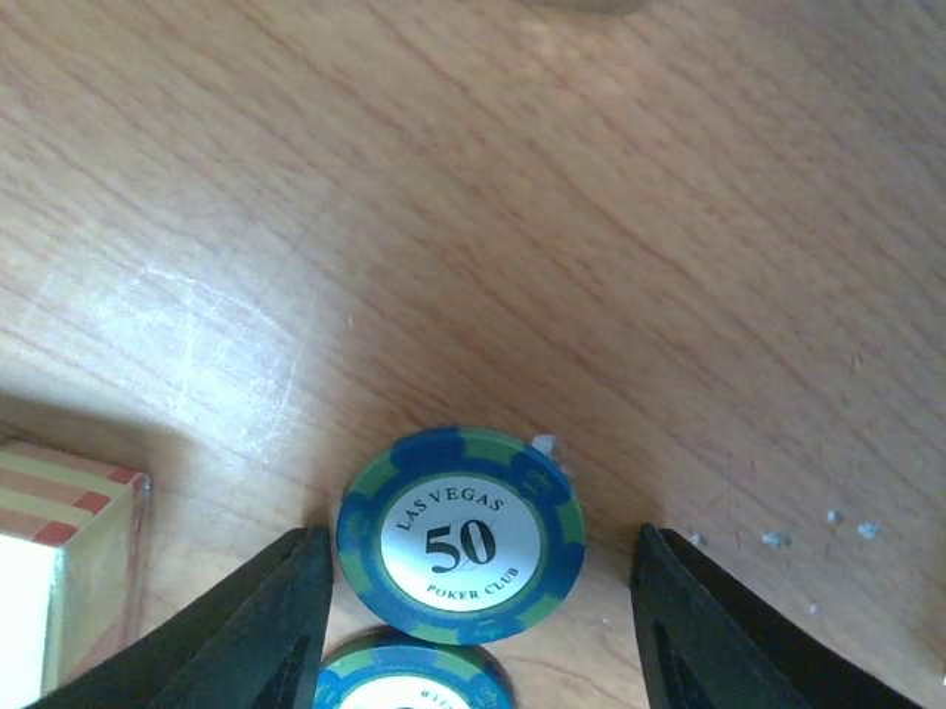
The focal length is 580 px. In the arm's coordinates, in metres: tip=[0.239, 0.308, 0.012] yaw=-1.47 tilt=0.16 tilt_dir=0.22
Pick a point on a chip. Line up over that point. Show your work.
Chip: at (461, 535)
Where the gripper would land: (480, 558)
Gap right in the image ≈ -0.003 m
Gap up in the image ≈ 0.005 m
Image right, in the arm's axes = (cos(yaw), sin(yaw)) = (cos(-1.47), sin(-1.47)) = (0.101, -0.995)
Image up, in the arm's axes = (-sin(yaw), cos(yaw)) = (0.995, 0.101)
Move = gap right × image right + gap up × image up = -0.003 × (0.101, -0.995) + 0.005 × (0.995, 0.101) = (0.005, 0.003) m
Goal = tip + move = (0.239, 0.308) + (0.005, 0.003) = (0.244, 0.311) m
Distance to move = √(0.005² + 0.003²) = 0.006 m
Lined up to begin with (within 0.02 m)? 0.006 < 0.02, so yes
